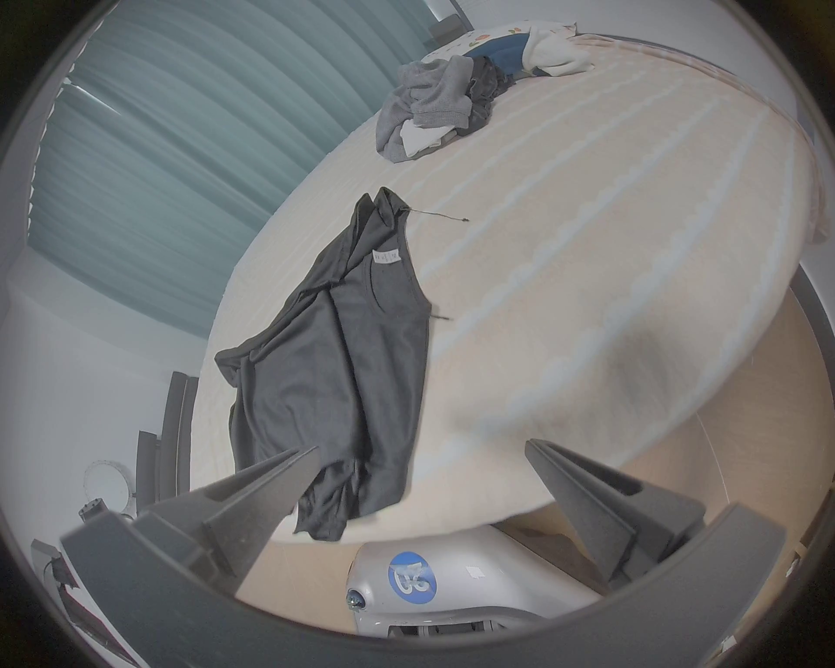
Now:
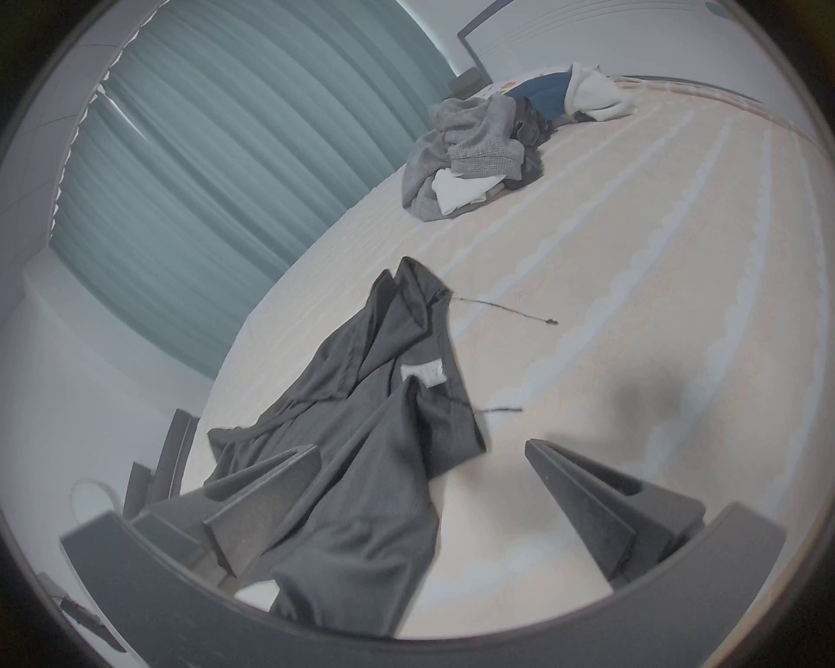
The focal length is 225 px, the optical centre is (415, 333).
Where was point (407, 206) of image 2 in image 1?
[381, 151]
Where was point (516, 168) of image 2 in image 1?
[463, 119]
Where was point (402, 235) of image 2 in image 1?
[377, 174]
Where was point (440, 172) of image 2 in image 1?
[406, 122]
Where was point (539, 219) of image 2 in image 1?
[473, 157]
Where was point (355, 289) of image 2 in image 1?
[339, 219]
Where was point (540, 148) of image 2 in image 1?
[495, 99]
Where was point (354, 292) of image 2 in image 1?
[339, 222]
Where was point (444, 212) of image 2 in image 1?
[408, 154]
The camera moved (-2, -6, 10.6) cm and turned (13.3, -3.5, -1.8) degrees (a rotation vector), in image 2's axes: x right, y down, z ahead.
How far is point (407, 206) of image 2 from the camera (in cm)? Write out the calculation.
Same point in image 1: (381, 151)
Lens distortion: too large to triangulate
Depth by eye ≈ 38.2 cm
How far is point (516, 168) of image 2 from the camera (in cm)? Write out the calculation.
Same point in image 1: (463, 119)
Lens distortion: too large to triangulate
Depth by eye ≈ 21.7 cm
